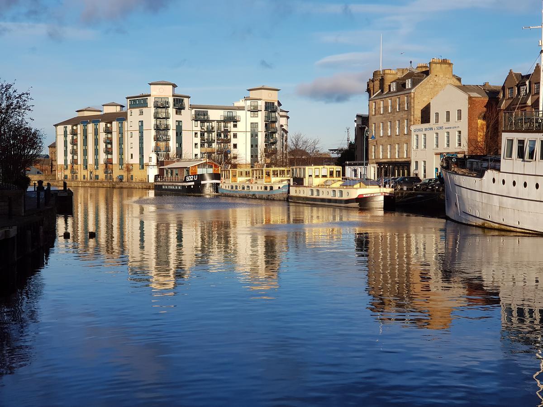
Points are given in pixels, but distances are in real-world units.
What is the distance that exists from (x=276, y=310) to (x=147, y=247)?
17.8 metres

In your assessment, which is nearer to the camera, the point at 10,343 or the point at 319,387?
the point at 319,387

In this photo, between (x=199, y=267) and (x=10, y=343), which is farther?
(x=199, y=267)

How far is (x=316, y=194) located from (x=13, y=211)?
4734cm

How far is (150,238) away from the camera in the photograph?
134 feet

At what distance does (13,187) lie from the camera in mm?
52156

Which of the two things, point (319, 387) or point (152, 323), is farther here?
point (152, 323)

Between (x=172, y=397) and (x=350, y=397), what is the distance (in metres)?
3.29

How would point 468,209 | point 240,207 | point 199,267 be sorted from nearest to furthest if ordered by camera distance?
point 199,267 → point 468,209 → point 240,207

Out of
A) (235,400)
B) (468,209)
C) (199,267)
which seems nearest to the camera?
(235,400)

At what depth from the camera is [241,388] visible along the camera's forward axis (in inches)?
517

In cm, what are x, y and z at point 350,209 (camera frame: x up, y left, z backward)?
(-62, -797, -6956)

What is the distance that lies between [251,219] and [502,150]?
74.9 feet

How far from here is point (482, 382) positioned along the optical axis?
43.9ft

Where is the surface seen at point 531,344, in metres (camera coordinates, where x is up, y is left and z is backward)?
(-3.32, -6.10, -16.11)

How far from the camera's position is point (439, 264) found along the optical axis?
29.5 meters

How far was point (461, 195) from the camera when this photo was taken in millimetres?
48625

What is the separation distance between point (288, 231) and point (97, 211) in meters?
29.0

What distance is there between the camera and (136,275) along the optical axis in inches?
1050

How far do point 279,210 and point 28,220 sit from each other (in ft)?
123

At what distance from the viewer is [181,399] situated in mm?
12578

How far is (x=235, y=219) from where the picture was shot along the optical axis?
2269 inches

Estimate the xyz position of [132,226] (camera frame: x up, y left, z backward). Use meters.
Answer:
(-1.65, 10.03, -49.41)
